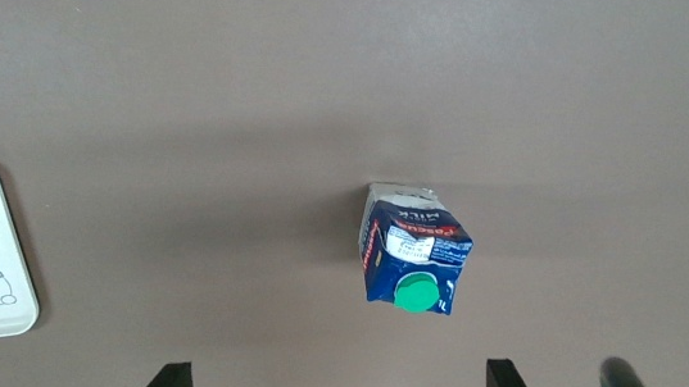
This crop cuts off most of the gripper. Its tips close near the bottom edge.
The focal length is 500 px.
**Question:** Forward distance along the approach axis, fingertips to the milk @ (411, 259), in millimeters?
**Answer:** 202 millimeters

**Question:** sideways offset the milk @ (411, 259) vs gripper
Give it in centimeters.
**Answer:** Right by 4.1 centimeters

